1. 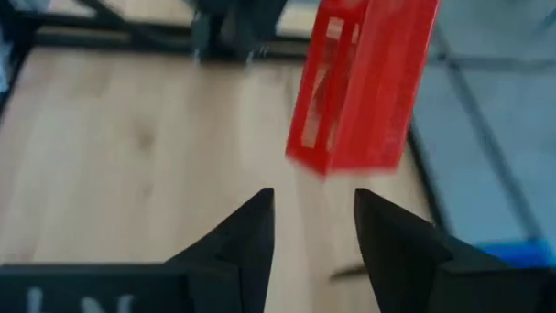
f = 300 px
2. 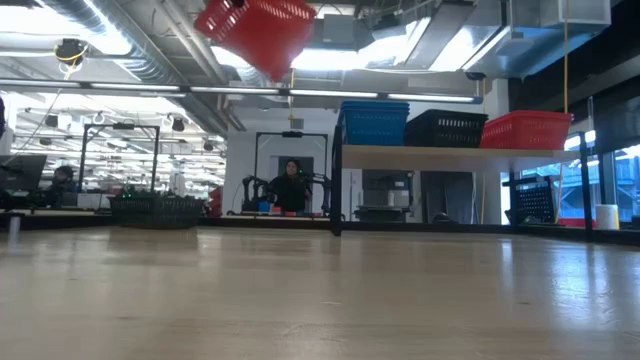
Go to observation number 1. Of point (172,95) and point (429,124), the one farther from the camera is point (429,124).
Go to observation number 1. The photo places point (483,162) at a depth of 1615 millimetres.
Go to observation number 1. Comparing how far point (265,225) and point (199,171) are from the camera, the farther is point (199,171).
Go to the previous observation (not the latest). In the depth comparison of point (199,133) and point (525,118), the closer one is point (199,133).
